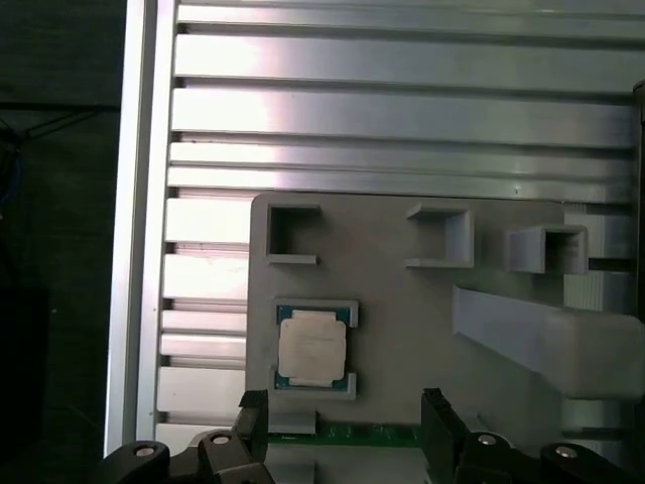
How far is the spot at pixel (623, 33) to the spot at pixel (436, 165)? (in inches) 6.5 in
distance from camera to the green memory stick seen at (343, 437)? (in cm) 25.4 cm
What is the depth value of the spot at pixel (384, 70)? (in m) 0.287 m
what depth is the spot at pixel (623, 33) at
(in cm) 28.6 cm
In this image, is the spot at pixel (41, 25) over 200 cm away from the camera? nope
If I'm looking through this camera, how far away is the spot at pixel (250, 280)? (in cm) 27.6 cm
